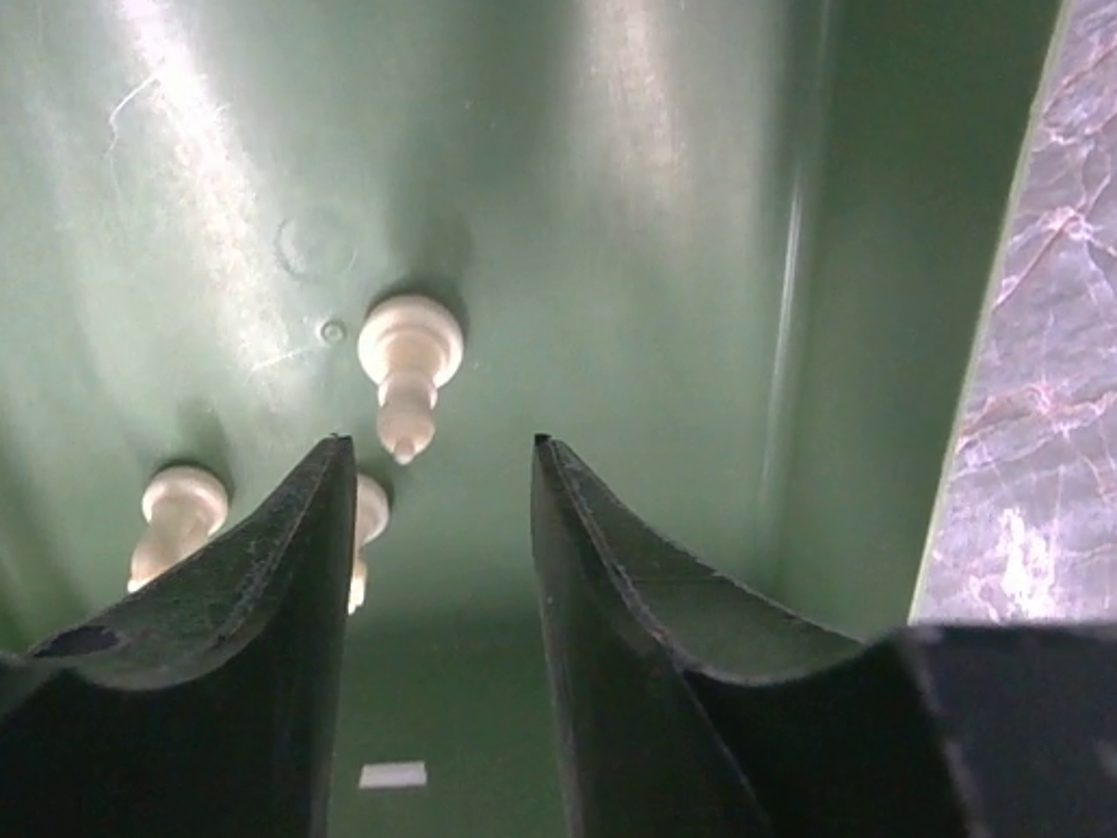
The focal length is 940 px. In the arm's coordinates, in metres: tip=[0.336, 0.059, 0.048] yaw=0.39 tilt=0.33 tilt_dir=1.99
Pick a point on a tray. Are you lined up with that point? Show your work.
Tray: pixel (85, 111)
Spot straight below the gripper: (444, 385)
Gap right in the picture ~ -0.060 m
Gap up in the picture ~ 0.046 m
Picture right, in the arm's axes = (cos(yaw), sin(yaw)) = (cos(0.39), sin(0.39)) = (0.925, 0.380)
Picture up, in the arm's axes = (-sin(yaw), cos(yaw)) = (-0.380, 0.925)
Move = gap right * picture right + gap up * picture up = -0.060 * (0.925, 0.380) + 0.046 * (-0.380, 0.925) = (-0.073, 0.020) m
New position = tip + move = (0.336, 0.059) + (-0.073, 0.020) = (0.263, 0.079) m
Distance to move = sqrt((-0.073)**2 + 0.020**2) = 0.076 m
Lined up (within 0.02 m)? 0.076 >= 0.02, so no
